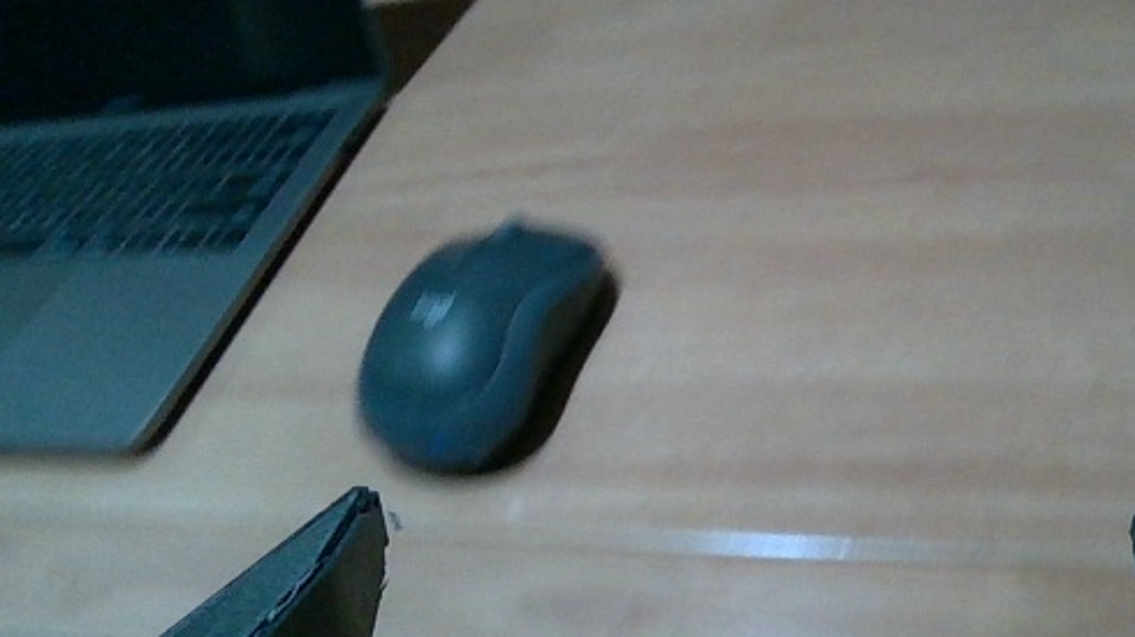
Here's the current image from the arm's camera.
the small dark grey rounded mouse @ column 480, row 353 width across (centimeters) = 5.4
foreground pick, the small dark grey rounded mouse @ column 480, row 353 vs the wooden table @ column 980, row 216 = small dark grey rounded mouse
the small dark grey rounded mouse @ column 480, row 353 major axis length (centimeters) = 8.6
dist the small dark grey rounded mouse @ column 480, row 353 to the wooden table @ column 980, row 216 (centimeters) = 17.9
